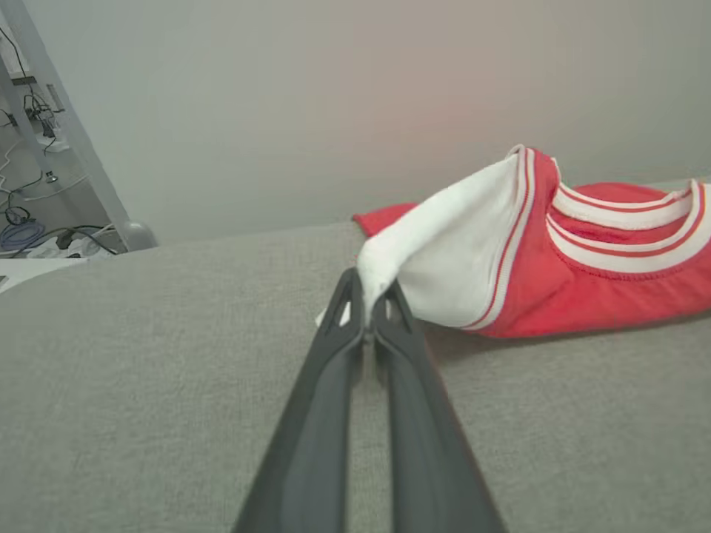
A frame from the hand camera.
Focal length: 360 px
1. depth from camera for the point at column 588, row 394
around 196 millimeters
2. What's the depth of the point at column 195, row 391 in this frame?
around 208 millimeters
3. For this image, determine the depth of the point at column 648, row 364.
around 208 millimeters
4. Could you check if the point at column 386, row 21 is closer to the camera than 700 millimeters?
yes
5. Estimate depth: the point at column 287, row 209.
around 586 millimeters
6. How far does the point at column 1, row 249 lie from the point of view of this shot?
around 918 millimeters
